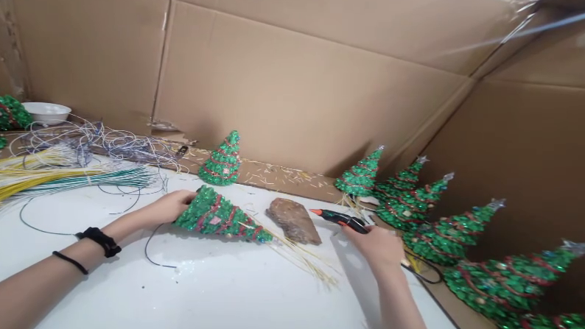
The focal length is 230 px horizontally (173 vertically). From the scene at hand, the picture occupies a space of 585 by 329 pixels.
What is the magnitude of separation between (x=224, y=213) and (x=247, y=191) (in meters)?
0.201

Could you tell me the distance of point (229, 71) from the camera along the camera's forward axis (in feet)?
1.838

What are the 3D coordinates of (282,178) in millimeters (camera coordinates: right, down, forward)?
(-34, 53, 695)

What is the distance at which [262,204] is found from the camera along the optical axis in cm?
53.2

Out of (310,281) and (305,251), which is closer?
(310,281)

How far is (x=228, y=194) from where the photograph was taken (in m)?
0.534

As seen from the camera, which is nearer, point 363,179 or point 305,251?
point 305,251

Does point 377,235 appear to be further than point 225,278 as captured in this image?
Yes

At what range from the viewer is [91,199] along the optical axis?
34.1 cm

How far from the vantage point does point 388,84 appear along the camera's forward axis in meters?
0.668

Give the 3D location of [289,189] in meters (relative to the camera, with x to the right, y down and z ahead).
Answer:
(-0.012, 0.089, 0.644)

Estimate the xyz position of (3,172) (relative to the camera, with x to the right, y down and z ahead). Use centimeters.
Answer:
(-48.1, 1.9, 28.5)

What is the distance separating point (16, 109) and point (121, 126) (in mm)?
231

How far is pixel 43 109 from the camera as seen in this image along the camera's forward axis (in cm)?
45.2

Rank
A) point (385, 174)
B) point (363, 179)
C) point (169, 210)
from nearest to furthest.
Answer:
point (169, 210), point (363, 179), point (385, 174)

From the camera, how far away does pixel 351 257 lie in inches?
19.45

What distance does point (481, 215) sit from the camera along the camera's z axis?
1.812 ft

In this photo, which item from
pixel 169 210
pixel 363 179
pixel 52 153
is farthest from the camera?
pixel 363 179

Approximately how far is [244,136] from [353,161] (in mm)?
364

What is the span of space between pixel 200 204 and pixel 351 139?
0.556 meters

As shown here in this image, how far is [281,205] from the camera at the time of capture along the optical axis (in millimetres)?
551

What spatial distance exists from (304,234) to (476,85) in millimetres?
632

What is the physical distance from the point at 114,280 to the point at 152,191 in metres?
0.219
